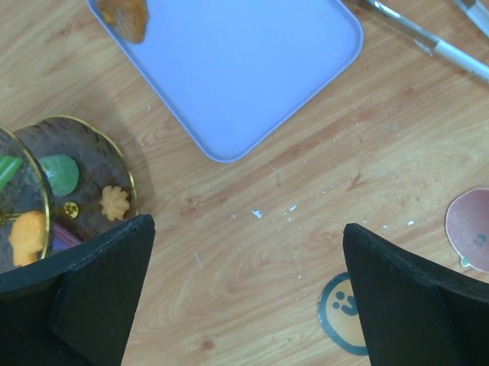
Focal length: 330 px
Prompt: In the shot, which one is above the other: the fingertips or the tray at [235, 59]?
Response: the tray at [235, 59]

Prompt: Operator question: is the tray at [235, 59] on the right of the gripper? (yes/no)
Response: no

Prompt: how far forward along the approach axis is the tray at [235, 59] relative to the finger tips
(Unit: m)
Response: approx. 0.281 m

